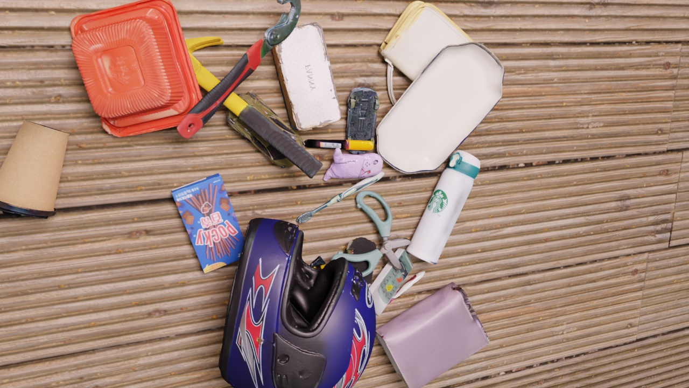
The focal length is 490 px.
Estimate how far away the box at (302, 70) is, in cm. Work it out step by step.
Edges: (297, 26), (320, 127)
Actual size across the view ≈ 17.6 cm
Size in pixels = √((320 − 297)² + (127 − 26)²) = 104 px
Distance = focal length × actual size / size in pixels = 490 × 17.6 / 104 = 82.9 cm
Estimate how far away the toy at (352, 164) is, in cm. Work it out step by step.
Edges: (326, 171), (382, 167)
Actual size across the view ≈ 10.3 cm
Size in pixels = √((382 − 326)² + (171 − 167)²) = 56 px
Distance = focal length × actual size / size in pixels = 490 × 10.3 / 56 = 90.1 cm
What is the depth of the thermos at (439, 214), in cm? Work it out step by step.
Edges: (469, 153), (420, 259)
Actual size across the view ≈ 23.1 cm
Size in pixels = √((469 − 420)² + (259 − 153)²) = 117 px
Distance = focal length × actual size / size in pixels = 490 × 23.1 / 117 = 96.7 cm
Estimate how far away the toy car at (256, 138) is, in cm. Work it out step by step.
Edges: (228, 111), (292, 166)
Actual size across the view ≈ 14.4 cm
Size in pixels = √((292 − 228)² + (166 − 111)²) = 84 px
Distance = focal length × actual size / size in pixels = 490 × 14.4 / 84 = 84.0 cm
